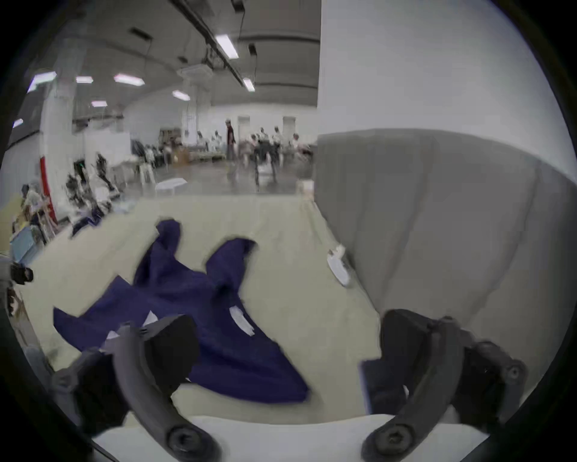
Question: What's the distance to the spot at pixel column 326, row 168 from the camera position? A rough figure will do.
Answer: 31 in

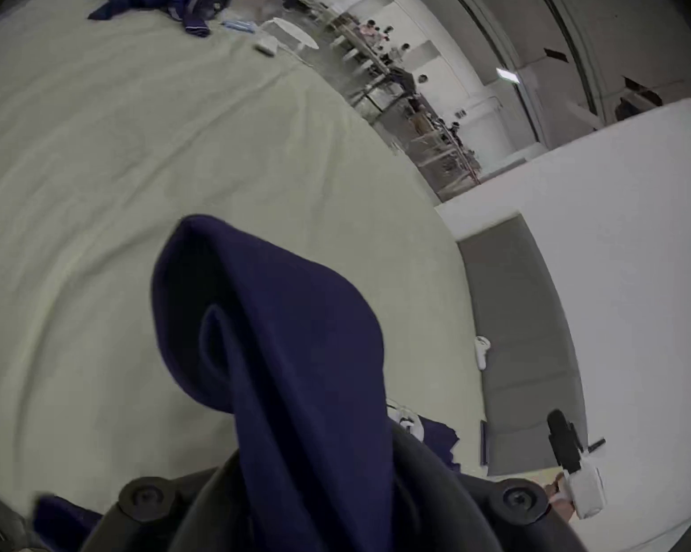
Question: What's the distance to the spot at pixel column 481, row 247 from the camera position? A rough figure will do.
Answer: 45 in

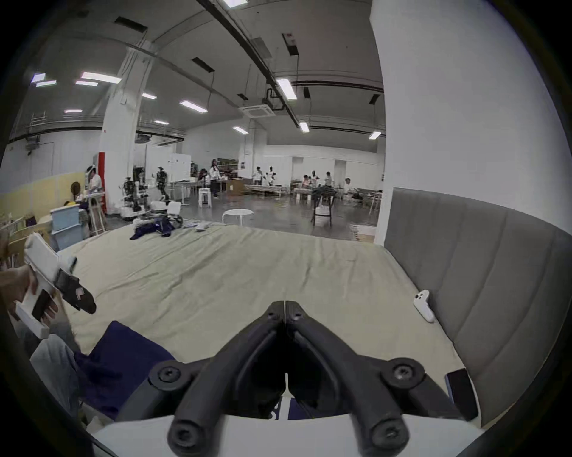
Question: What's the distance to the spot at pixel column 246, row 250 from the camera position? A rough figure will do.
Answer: 32 in

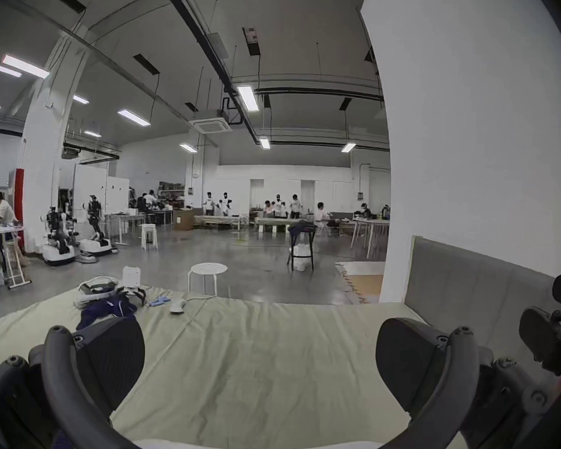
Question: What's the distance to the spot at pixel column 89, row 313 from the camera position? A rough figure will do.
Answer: 23 in

